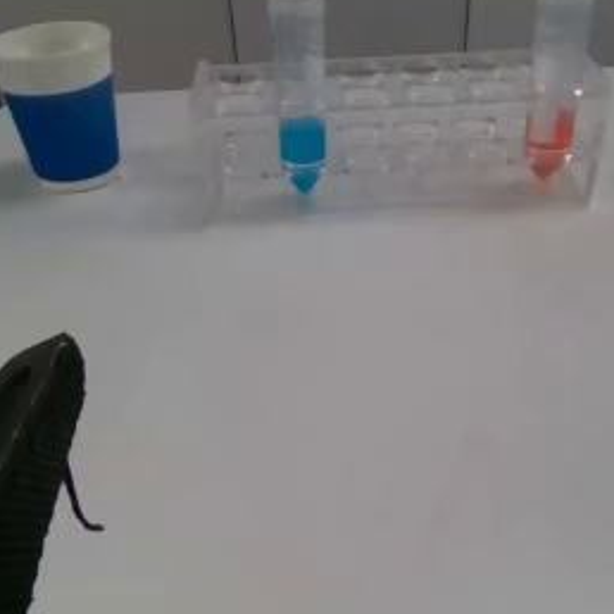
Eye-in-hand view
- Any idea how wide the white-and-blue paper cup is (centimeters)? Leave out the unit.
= 6.3
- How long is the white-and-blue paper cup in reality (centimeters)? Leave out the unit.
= 10.6
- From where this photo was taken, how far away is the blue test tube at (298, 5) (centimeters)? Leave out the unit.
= 41.5
